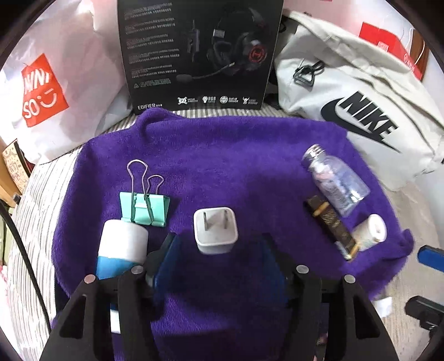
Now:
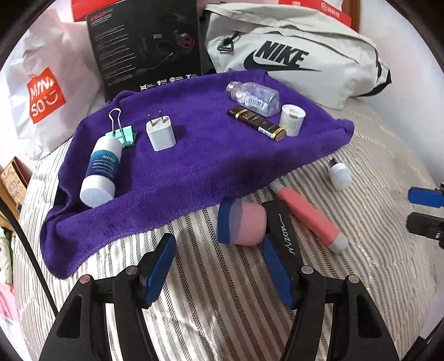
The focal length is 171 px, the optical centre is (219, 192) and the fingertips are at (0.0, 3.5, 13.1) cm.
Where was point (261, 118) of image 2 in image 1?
[341, 224]
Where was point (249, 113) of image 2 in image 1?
[330, 212]
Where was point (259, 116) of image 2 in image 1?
[338, 218]
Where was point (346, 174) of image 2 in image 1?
[389, 310]
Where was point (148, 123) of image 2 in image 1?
[200, 219]
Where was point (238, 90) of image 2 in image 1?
[320, 163]
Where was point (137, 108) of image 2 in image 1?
[173, 143]
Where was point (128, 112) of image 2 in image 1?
[158, 147]
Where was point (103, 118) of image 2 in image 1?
[118, 150]
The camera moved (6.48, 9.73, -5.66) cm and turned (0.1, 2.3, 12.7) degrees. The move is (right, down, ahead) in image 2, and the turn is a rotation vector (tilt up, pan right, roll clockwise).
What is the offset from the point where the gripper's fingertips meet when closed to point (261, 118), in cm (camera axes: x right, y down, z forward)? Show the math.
Same point in image 1: (341, 224)
Lens distortion: too large to triangulate
Estimated depth ≈ 19.3 cm
Right of the camera ≈ 5.2 cm
Down from the camera ≈ -9.2 cm
Offset = (right, down, depth) − fingertips = (5.2, -9.2, 19.3) − (0.0, 3.5, 13.1) = (5.2, -12.7, 6.2) cm
Would closing now pinch that exact spot? no
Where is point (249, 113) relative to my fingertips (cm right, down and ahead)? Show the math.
Same point in image 1: (330, 212)
Lens distortion: too large to triangulate
Estimated depth ≈ 20.0 cm
Right of the camera ≈ 3.9 cm
Down from the camera ≈ -10.2 cm
Offset = (right, down, depth) − fingertips = (3.9, -10.2, 20.0) − (0.0, 3.5, 13.1) = (3.9, -13.7, 6.9) cm
Would closing now pinch that exact spot? no
